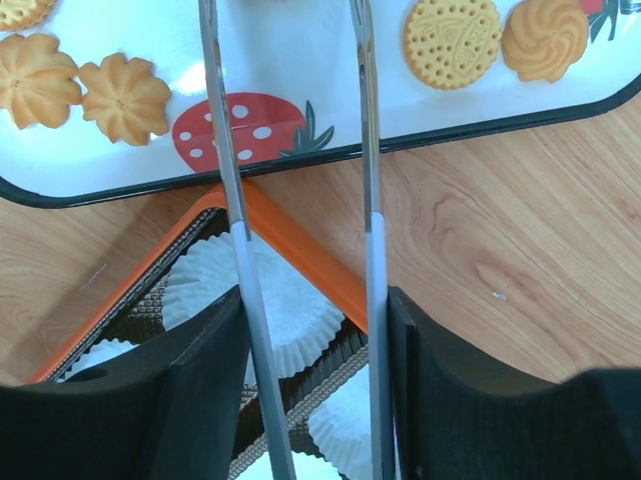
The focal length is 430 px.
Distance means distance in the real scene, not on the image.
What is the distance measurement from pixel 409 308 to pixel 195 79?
6.43 inches

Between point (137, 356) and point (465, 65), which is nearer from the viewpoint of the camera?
point (137, 356)

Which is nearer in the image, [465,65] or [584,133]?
[465,65]

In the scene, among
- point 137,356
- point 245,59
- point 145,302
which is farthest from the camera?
point 145,302

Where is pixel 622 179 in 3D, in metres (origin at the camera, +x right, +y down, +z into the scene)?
(0.174, -0.035, 0.240)

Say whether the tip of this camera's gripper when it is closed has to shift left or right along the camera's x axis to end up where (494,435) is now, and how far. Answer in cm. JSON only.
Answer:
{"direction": "right", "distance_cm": 2.1}

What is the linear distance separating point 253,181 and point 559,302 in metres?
0.199

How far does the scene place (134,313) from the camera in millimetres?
237

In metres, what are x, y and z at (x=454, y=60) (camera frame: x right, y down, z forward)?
(0.066, -0.088, 0.207)

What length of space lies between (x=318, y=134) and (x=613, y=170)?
0.556 ft

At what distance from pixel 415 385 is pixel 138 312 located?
0.191 metres

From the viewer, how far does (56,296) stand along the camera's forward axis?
24.7 centimetres

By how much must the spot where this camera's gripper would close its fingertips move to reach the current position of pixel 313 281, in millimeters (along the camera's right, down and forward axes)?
(-2, 0, 40)

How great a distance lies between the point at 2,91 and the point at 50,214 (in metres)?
0.064

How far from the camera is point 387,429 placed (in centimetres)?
12.1

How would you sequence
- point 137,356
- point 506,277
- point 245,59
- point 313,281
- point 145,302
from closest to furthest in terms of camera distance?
1. point 137,356
2. point 313,281
3. point 245,59
4. point 145,302
5. point 506,277

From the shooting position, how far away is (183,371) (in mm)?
79

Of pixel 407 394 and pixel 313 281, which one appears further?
pixel 313 281

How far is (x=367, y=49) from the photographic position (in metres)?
0.205

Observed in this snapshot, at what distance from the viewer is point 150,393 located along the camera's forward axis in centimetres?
6.6

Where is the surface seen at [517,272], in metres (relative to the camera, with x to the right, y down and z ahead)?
(0.118, 0.020, 0.254)

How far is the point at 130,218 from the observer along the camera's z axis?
236mm

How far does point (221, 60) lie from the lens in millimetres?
212

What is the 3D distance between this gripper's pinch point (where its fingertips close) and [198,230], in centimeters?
7.9

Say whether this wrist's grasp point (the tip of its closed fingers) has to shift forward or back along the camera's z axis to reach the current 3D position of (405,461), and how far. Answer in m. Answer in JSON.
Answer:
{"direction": "back", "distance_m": 0.052}

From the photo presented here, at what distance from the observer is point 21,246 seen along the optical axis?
238 millimetres

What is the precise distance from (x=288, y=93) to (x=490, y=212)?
0.129 meters
